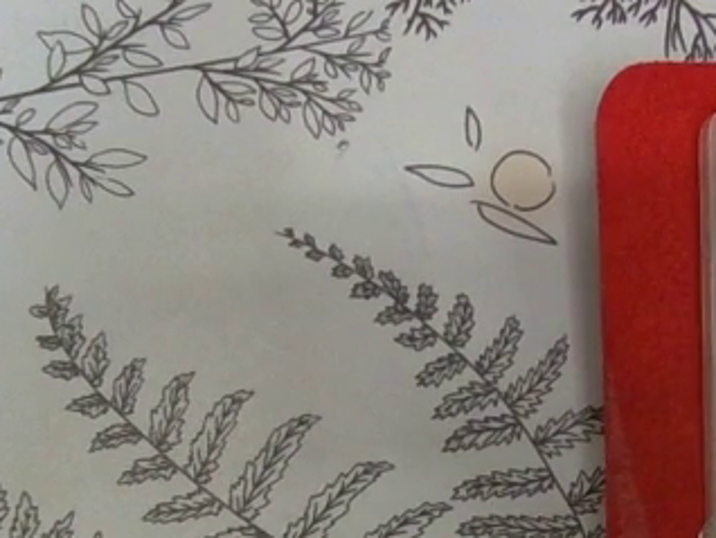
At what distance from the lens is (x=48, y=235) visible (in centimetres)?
10.6

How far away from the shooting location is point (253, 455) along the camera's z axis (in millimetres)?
100

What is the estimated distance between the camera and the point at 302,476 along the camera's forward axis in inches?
3.90

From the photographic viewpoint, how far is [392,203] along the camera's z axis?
10.3 cm

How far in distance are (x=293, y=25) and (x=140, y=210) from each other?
0.093 ft

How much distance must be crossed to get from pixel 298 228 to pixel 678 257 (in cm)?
4.4

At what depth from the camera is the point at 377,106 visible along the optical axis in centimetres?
10.5

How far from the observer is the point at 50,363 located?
103mm

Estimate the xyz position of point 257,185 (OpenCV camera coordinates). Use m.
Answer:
(-0.011, -0.010, 0.105)

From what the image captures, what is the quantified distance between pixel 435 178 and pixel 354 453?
33 millimetres

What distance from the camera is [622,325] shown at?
0.097 metres

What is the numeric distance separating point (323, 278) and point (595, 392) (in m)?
0.034

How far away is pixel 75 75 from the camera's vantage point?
109 mm

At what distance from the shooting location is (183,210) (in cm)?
10.5

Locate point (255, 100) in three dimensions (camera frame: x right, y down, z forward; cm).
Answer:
(-1.2, -2.0, 10.6)

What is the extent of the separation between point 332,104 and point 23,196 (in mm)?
37

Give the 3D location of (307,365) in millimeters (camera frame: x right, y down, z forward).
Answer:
(-6, 11, 101)

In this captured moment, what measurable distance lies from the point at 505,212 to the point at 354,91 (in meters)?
0.023
